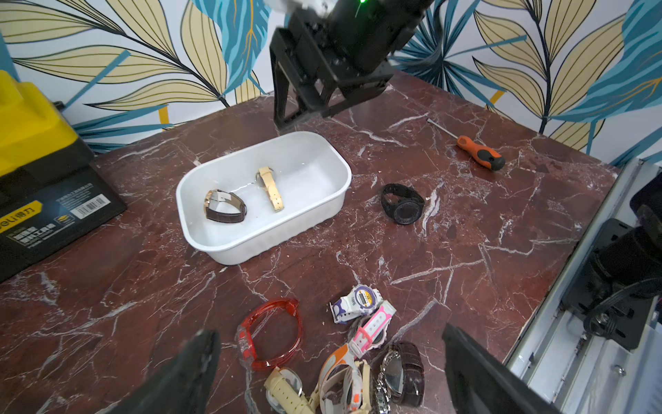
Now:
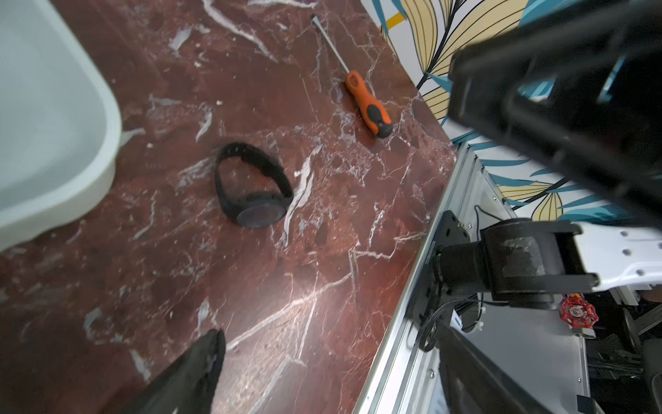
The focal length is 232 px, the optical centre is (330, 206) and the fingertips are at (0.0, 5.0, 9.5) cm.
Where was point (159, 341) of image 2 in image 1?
[362, 269]
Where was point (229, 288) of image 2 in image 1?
[393, 253]
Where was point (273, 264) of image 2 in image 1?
[417, 245]
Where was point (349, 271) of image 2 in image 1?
[481, 258]
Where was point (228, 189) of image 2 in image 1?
[388, 200]
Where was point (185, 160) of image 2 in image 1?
[367, 196]
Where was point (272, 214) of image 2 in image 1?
[413, 212]
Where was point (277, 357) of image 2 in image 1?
[427, 297]
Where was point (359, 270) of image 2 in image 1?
[491, 259]
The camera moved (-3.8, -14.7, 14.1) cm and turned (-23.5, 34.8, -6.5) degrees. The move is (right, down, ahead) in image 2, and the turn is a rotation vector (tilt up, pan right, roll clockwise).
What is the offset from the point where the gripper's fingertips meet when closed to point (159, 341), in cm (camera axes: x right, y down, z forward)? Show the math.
In image 1: (362, 269)
Lens distortion: small
With the camera's turn undone = (362, 269) rotated by (23.5, -34.8, 6.5) degrees = (209, 165)
Parallax in y = 165 - 341 = -176 px
Pixels from centre = 165 - 206 = -41 px
Depth = (focal length × move down - pixels from centre × move ahead) / parallax = (232 × (-14.7) - (-41) × 14.1) / (-176) = (-3410.4 - (-578.1)) / (-176) = -2832.3 / (-176) = 16.1 cm
Right of the camera ≈ -11.9 cm
Down from the camera ≈ 8.8 cm
Offset = (right, down, depth) - fingertips = (-11.9, 8.8, 16.1) - (0.0, 5.0, 9.5) = (-11.9, 3.8, 6.6) cm
Between the fingers? no
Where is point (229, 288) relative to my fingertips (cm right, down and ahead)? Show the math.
In image 1: (393, 253)
Lens distortion: small
With the camera's turn undone = (393, 253) rotated by (23.5, -34.8, 6.5) degrees = (245, 152)
Parallax in y = 152 - 288 = -136 px
Pixels from centre = 152 - 206 = -54 px
Depth = (focal length × move down - pixels from centre × move ahead) / parallax = (232 × (-14.7) - (-54) × 14.1) / (-136) = (-3410.4 - (-761.4)) / (-136) = -2649 / (-136) = 19.5 cm
Right of the camera ≈ -8.5 cm
Down from the camera ≈ 6.5 cm
Offset = (right, down, depth) - fingertips = (-8.5, 6.5, 19.5) - (0.0, 5.0, 9.5) = (-8.5, 1.5, 10.0) cm
Between the fingers? no
